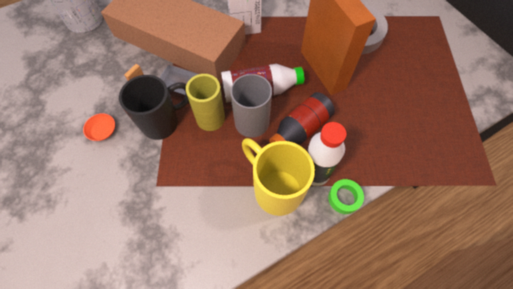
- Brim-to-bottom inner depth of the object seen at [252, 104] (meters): 0.09 m
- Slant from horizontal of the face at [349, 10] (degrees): 1°
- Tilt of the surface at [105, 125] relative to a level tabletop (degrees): 1°
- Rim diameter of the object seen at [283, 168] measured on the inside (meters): 0.07 m
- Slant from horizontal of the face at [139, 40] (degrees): 90°
